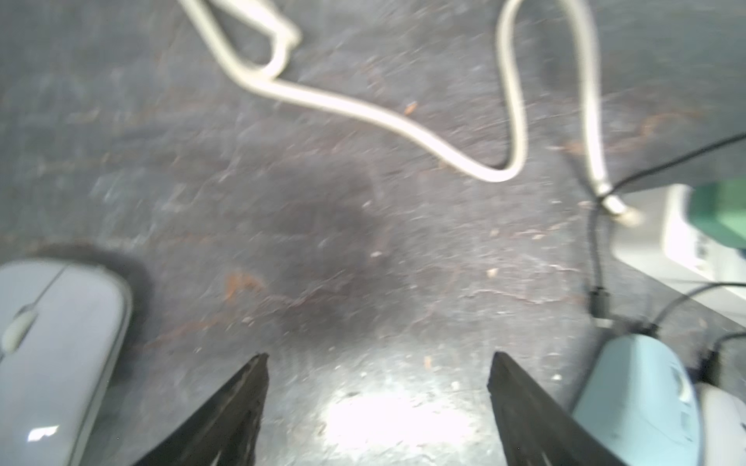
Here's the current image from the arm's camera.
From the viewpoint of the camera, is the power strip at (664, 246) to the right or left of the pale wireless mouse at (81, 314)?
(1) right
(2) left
1

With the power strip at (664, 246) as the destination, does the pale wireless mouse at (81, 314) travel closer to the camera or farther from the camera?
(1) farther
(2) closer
1

